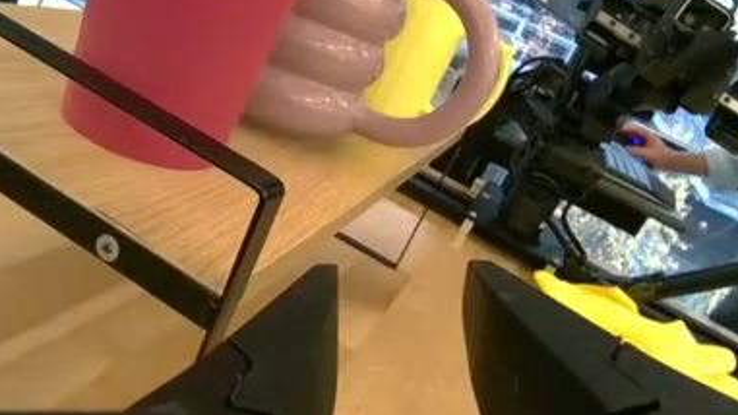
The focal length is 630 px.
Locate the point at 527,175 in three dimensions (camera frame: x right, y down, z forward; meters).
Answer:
(0.184, -0.038, 0.740)

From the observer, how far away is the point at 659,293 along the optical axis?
28.68 inches

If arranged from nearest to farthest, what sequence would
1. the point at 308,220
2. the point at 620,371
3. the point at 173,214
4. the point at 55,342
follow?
the point at 620,371 < the point at 173,214 < the point at 308,220 < the point at 55,342

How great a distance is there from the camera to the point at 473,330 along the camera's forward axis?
10.6 cm

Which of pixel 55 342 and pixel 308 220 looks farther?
pixel 55 342

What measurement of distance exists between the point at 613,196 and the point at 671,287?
0.284 meters

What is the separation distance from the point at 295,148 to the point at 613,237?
80.7 cm

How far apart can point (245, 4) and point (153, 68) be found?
0.036 m

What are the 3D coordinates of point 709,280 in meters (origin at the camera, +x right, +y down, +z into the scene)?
(0.376, 0.080, 0.709)

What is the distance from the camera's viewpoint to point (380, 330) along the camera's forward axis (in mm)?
474

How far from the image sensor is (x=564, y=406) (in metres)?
0.072

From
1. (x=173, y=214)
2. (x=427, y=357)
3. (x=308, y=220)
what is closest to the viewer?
(x=173, y=214)

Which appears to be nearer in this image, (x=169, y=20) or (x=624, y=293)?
(x=169, y=20)

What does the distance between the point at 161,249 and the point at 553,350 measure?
0.396 feet

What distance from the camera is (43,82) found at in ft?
0.740

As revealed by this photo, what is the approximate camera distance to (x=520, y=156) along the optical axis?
2.472ft

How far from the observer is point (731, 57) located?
20.89 inches

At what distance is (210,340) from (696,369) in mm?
580

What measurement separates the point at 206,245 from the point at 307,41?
0.374 ft

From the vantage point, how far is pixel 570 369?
0.070m

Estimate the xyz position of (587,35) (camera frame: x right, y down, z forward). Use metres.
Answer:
(0.204, -0.161, 0.589)

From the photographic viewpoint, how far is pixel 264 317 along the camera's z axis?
0.085 m
